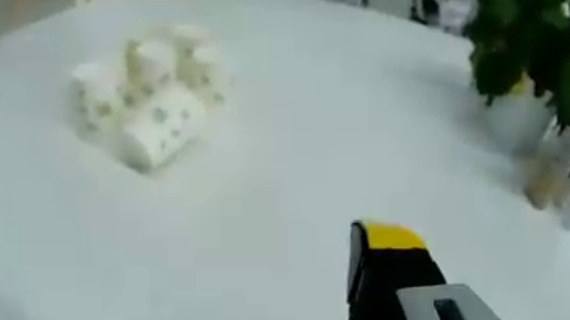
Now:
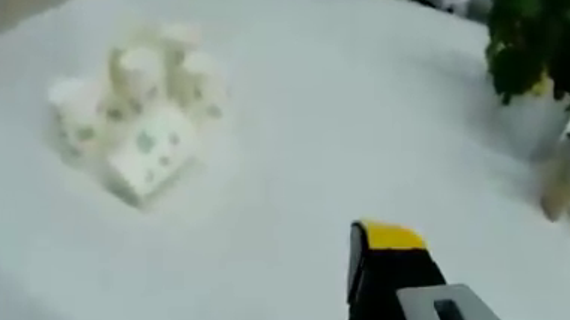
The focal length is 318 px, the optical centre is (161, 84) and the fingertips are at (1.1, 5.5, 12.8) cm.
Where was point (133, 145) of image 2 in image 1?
[149, 117]
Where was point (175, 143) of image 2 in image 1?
[186, 118]
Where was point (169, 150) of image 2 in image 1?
[180, 124]
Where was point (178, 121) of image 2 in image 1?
[189, 100]
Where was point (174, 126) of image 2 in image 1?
[185, 104]
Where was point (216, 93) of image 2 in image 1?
[221, 84]
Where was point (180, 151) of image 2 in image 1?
[189, 126]
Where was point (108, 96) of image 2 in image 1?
[123, 81]
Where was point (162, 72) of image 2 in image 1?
[173, 62]
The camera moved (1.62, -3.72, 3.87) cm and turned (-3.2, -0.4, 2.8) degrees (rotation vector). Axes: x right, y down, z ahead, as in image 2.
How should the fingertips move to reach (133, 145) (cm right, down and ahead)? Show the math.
Match in image 1: (149, 117)
Lens distortion: small
Without the rotation = (149, 117) rotated by (3.2, 0.4, -2.8) degrees = (152, 100)
Shift in y = 100 - 145 = -45 px
Pixels from centre = 100 - 84 = 16 px
Depth = (focal length * move down - pixels from centre * move ahead) / shift = (318 * (-3.72) - 16 * 3.87) / (-45) = (-1182.96 - 61.92) / (-45) = -1244.88 / (-45) = 27.7 cm
Right of the camera = (x - centre x) * depth / focal length = (133 - 161) * 27.7 / 318 = -2.4 cm
Down from the camera = (y - centre y) * depth / focal length = (145 - 84) * 27.7 / 318 = 5.3 cm
From the fingertips = (right, down, depth) - fingertips = (-2.4, 5.3, 27.7) - (1.1, 5.5, 12.8) = (-3.5, -0.2, 14.9) cm
Between the fingers? no
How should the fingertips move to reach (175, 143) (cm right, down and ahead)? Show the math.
Match in image 1: (186, 118)
Lens distortion: small
Without the rotation = (186, 118) rotated by (3.2, 0.4, -2.8) degrees = (189, 99)
Shift in y = 99 - 143 = -44 px
Pixels from centre = 99 - 84 = 15 px
Depth = (focal length * move down - pixels from centre * move ahead) / shift = (318 * (-3.72) - 15 * 3.87) / (-44) = (-1182.96 - 58.05) / (-44) = -1241.01 / (-44) = 28.2 cm
Right of the camera = (x - centre x) * depth / focal length = (175 - 161) * 28.2 / 318 = 1.2 cm
Down from the camera = (y - centre y) * depth / focal length = (143 - 84) * 28.2 / 318 = 5.2 cm
From the fingertips = (right, down, depth) - fingertips = (1.2, 5.2, 28.2) - (1.1, 5.5, 12.8) = (0.1, -0.3, 15.4) cm
Between the fingers? no
